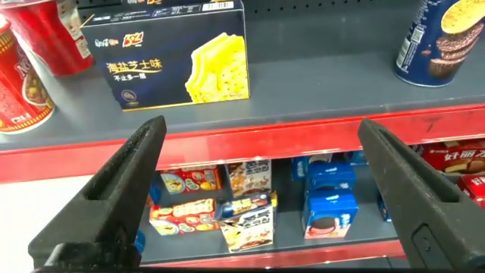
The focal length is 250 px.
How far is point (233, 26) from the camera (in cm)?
24.0
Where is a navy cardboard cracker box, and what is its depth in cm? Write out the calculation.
Position in the image: (174, 57)
Opposite edges: (97, 61), (246, 46)
Apparent span = sqrt((246 - 97)^2 + (61 - 46)^2) = 150 px
True span: about 15.8 cm
Distance = focal length * true span / apparent span = 250 * 15.8 / 150 = 26.3 cm
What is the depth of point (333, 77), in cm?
32.4
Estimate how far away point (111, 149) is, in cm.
29.0
